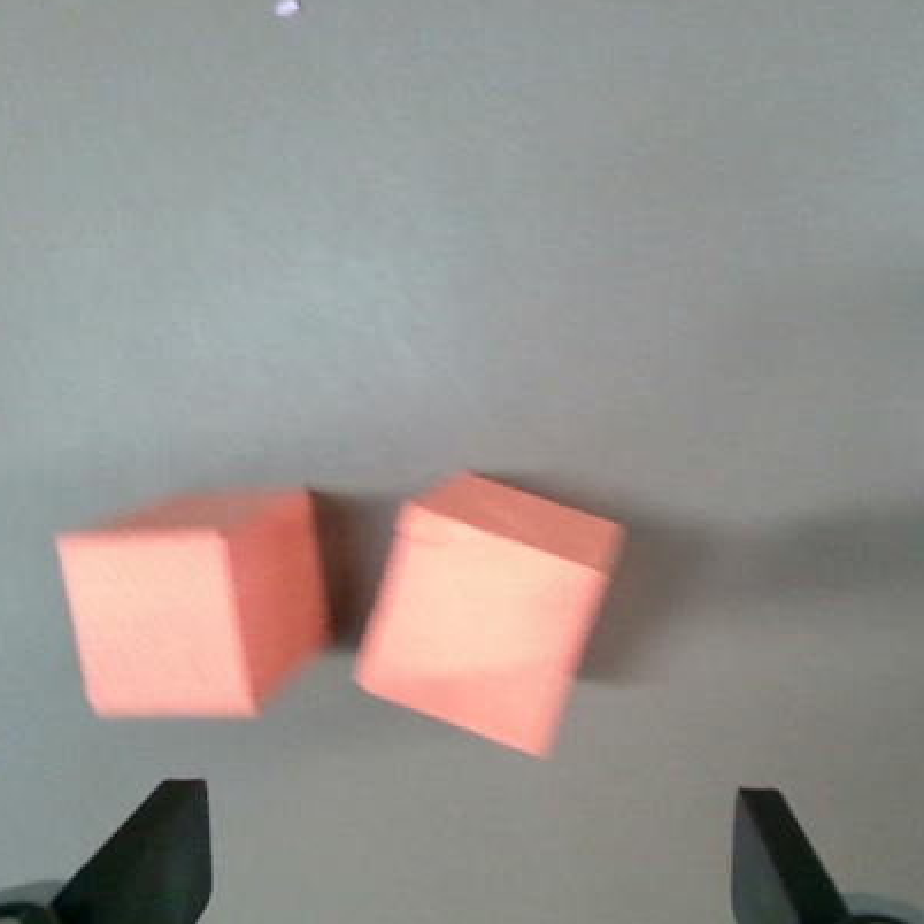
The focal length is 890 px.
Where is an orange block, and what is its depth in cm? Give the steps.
Location: (196, 601)
Endpoints: (75, 625), (326, 591)
Size in the image = √((326 − 75)² + (625 − 591)²) = 253 px
Real size ≈ 8.3 cm
Depth = focal length × real size ÷ size in the image = 890 × 8.3 ÷ 253 = 29.2 cm
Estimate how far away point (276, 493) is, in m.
0.326
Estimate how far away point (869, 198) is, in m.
0.270
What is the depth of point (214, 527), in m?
0.281
